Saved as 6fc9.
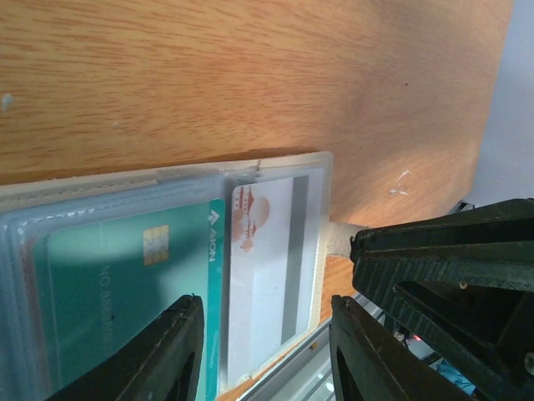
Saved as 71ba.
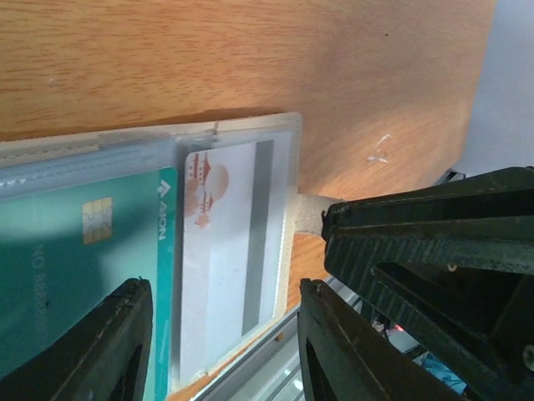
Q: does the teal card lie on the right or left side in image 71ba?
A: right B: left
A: B: left
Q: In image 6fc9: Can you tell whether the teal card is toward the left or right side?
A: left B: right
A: A: left
